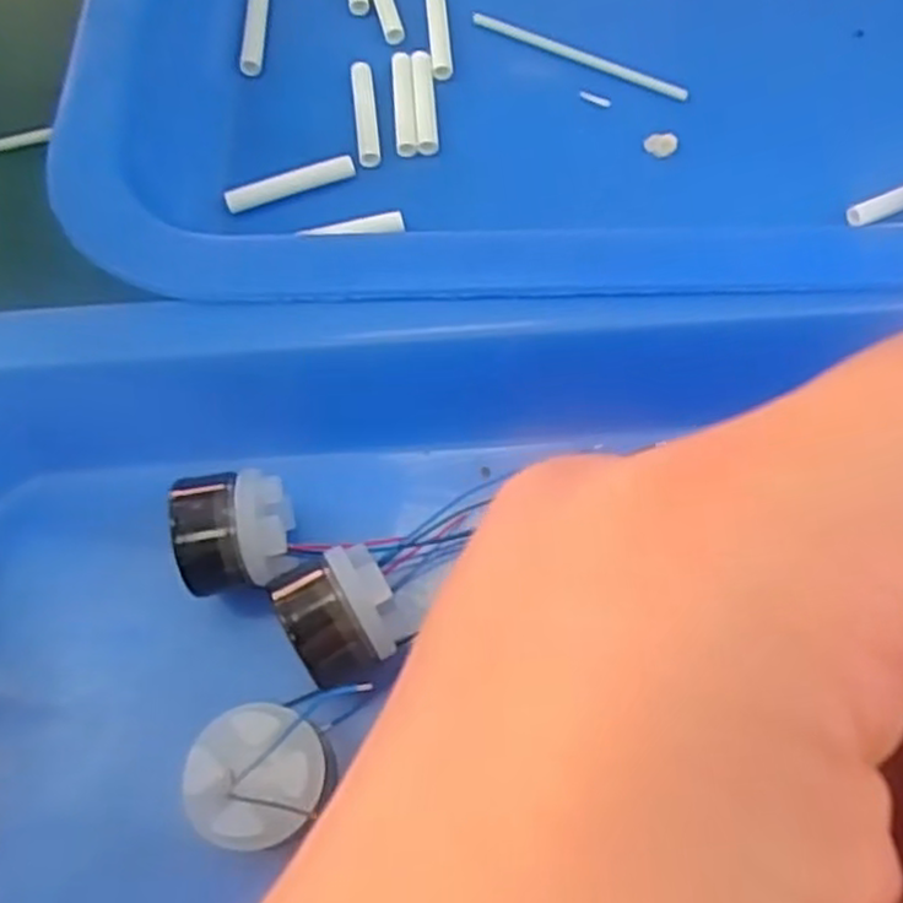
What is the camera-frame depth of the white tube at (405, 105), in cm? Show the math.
Opposite edges: (400, 52), (407, 157)
True size across the view ≈ 2.6 cm
Size in the image = √((407 − 400)² + (157 − 52)²) = 105 px
Focal length ≈ 850 px
Distance from the camera = focal length × true size ÷ size in the image = 850 × 2.6 ÷ 105 = 21.0 cm
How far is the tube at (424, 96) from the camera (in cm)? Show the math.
Opposite edges: (421, 51), (429, 155)
True size across the view ≈ 2.6 cm
Size in the image = √((429 − 421)² + (155 − 51)²) = 104 px
Distance from the camera = focal length × true size ÷ size in the image = 850 × 2.6 ÷ 104 = 21.2 cm
